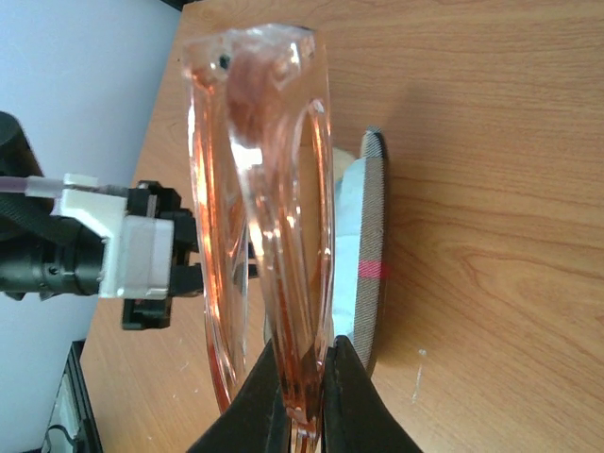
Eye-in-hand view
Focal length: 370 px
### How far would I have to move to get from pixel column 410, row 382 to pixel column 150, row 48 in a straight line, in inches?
27.8

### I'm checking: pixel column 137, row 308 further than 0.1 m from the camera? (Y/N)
Y

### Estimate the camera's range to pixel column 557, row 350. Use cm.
17.4

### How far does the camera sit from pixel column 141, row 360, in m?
0.522

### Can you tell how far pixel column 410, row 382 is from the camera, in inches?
8.9

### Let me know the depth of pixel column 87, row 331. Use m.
0.797

